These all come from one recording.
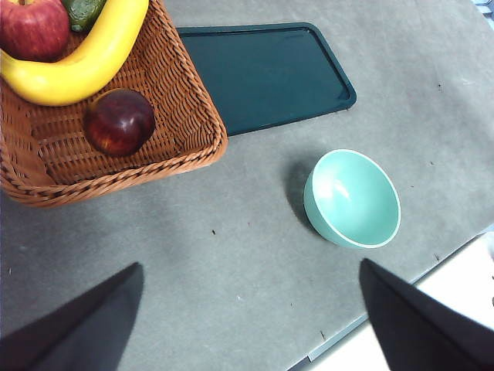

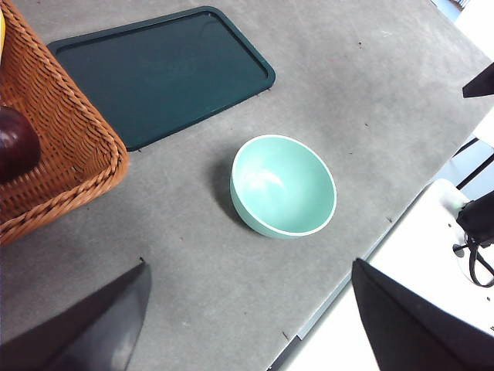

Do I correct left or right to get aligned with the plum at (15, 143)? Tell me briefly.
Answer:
Left.
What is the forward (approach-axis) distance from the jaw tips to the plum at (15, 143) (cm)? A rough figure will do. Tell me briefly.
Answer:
Close to 17 cm.
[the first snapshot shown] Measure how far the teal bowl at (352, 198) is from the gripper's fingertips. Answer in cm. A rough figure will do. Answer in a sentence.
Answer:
The teal bowl at (352, 198) is 36 cm away.
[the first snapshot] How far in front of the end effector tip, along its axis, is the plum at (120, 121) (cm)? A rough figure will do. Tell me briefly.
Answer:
About 21 cm.
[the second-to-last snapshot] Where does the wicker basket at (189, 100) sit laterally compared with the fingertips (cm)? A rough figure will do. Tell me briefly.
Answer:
About 7 cm to the left, I think.
